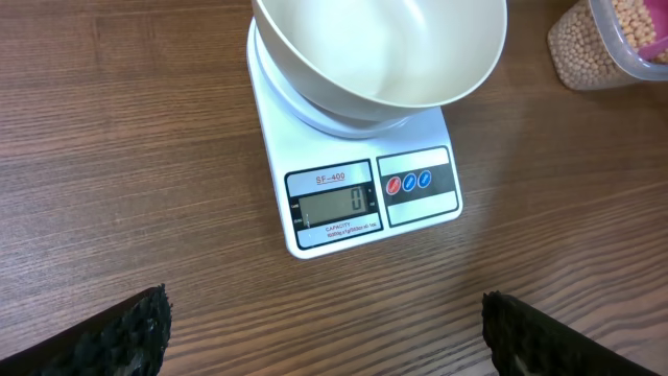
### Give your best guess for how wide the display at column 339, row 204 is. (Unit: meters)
The estimated width of the display at column 339, row 204 is 0.020 m.

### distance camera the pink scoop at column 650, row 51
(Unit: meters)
Looking through the camera, the pink scoop at column 650, row 51 is about 0.306 m away.

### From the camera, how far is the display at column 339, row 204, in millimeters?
From where the picture was taken, the display at column 339, row 204 is about 248 mm away.

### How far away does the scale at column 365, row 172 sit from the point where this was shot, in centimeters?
The distance from the camera to the scale at column 365, row 172 is 25.7 cm.

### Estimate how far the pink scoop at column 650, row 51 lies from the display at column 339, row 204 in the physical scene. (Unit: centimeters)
The pink scoop at column 650, row 51 lies at a distance from the display at column 339, row 204 of about 32.0 cm.

